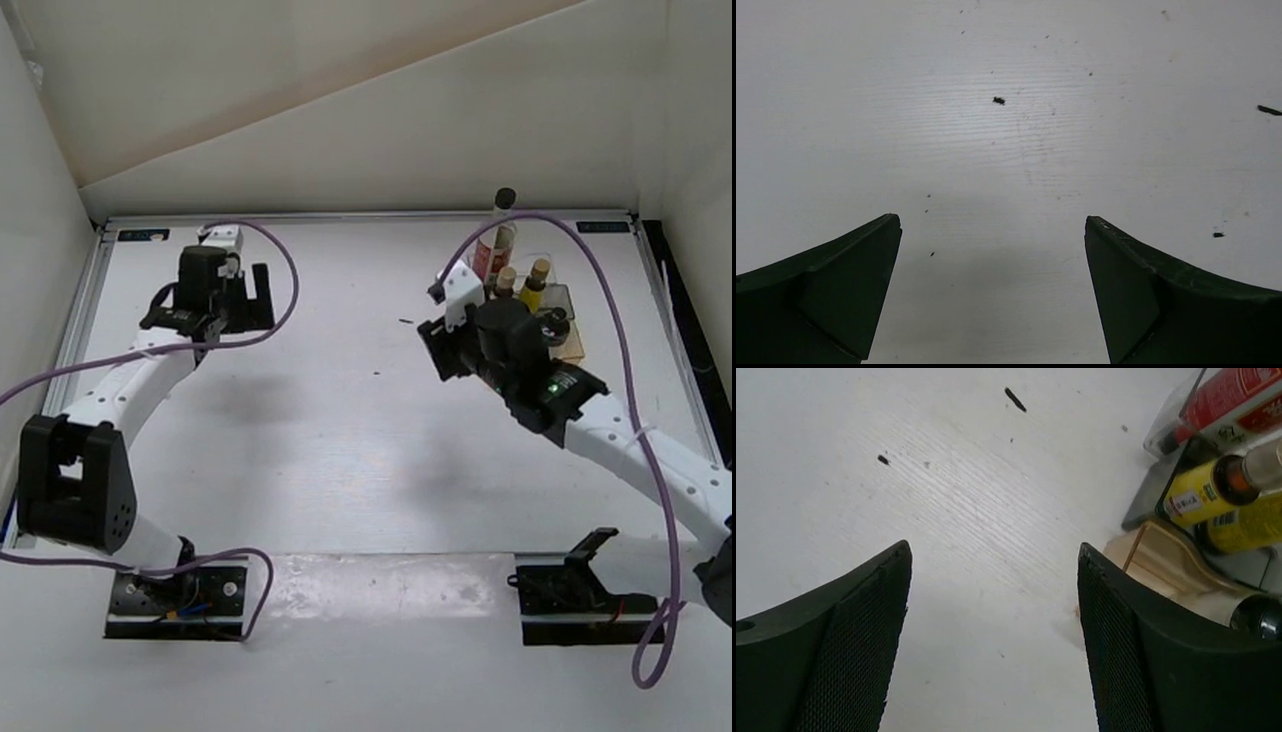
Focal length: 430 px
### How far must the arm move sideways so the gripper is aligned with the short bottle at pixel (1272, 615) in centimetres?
17 cm to the right

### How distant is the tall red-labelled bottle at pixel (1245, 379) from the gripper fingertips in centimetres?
roughly 25 cm

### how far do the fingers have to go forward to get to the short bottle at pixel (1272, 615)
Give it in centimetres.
roughly 3 cm

